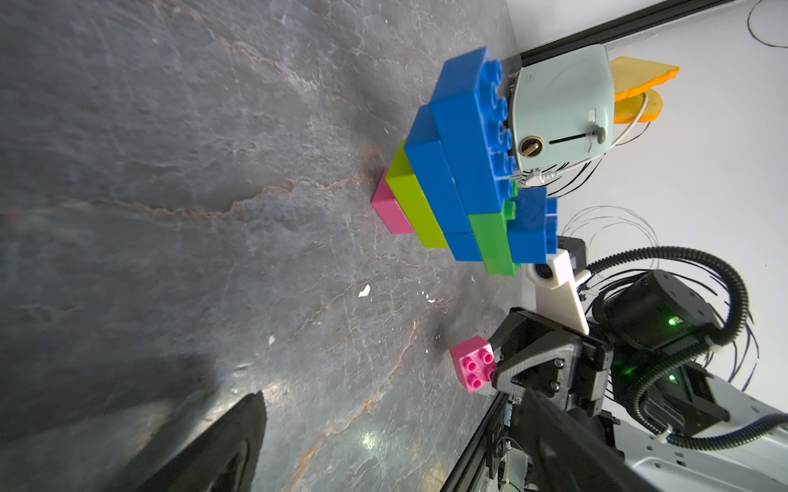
Input: How far from the camera would you say the pink lego brick located at (x=474, y=366) is?
Output: Depth: 23.5 centimeters.
Input: Would a 2 centimeters slot accommodate the pink lego brick located at (x=474, y=366) widthwise? Write 1 for yes and 0 for no.
Output: 0
